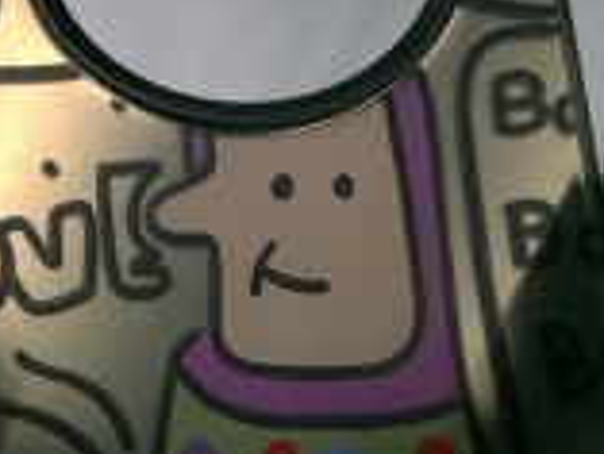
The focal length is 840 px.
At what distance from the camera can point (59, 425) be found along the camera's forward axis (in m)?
0.08

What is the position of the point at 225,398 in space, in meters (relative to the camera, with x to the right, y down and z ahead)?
(-0.008, 0.016, 0.082)

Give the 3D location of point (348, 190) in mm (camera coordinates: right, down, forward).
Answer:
(4, -4, 89)

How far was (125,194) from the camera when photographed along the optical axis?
0.09m

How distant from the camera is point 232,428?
0.08m

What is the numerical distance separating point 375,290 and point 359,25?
0.596 feet

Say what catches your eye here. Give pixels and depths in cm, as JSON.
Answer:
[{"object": "case", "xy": [251, 186], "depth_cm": 8.7}]

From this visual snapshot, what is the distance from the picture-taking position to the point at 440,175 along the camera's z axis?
0.09 meters

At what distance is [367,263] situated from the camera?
3.43 inches

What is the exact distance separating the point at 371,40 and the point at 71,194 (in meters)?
0.18

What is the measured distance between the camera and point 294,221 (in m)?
0.09

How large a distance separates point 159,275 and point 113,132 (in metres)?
0.02

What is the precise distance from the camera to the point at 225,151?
8.7 centimetres

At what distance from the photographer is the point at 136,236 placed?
85 millimetres
